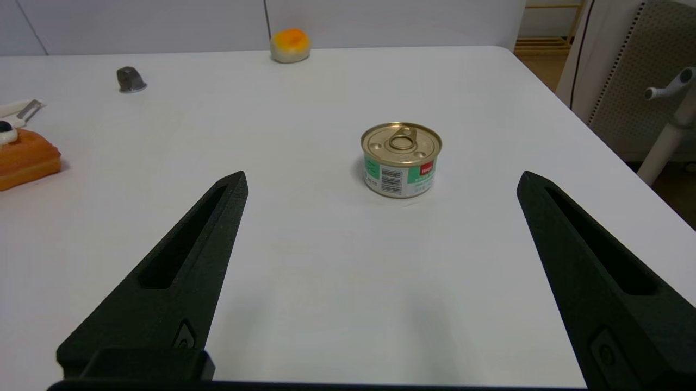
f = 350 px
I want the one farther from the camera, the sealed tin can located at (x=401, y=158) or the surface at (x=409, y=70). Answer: The surface at (x=409, y=70).
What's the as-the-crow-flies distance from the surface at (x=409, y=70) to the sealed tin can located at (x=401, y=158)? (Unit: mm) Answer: Around 296 millimetres.
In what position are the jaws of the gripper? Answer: Open, with a gap between them
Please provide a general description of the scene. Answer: Two dark gripper fingers extend over a white table on which a small tin with a ring-pull lid stands. Farther back are a small dark grey object and a rounded item with a yellow-orange top, while a brown item is partly visible at the left edge. Pale panels stand behind the table, and part of a wooden floor is visible at the upper right.
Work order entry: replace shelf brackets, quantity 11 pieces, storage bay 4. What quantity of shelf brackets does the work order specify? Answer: 11 pieces
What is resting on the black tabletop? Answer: The tabletop is white rather than black, and several small items, including a tin, rest on it.
